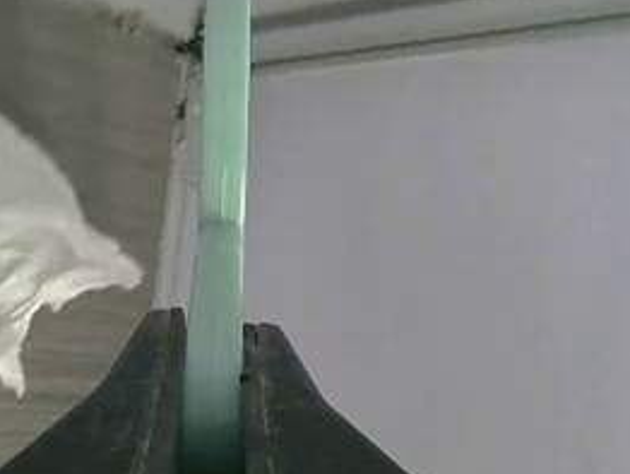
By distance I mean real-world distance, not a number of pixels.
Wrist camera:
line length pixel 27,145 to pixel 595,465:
23.5 cm
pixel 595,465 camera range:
34.4 cm
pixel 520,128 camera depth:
37.9 cm
